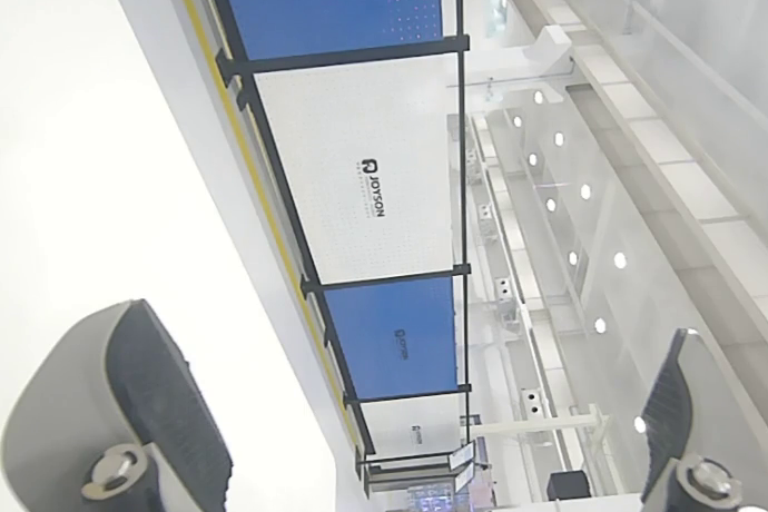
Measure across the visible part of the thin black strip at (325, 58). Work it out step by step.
Actual size ≈ 103.7 cm
Edges: (233, 69), (469, 42)
Size in pixels = √((469 − 233)² + (69 − 42)²) = 238 px
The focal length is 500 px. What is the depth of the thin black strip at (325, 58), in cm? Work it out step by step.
Distance = focal length × actual size ÷ size in pixels = 500 × 103.7 ÷ 238 = 217.9 cm
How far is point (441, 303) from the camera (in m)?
3.02
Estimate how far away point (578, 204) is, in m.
5.59
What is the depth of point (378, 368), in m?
3.38
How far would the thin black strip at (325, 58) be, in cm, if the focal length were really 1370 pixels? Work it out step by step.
Distance = focal length × actual size ÷ size in pixels = 1370 × 103.7 ÷ 238 = 596.9 cm
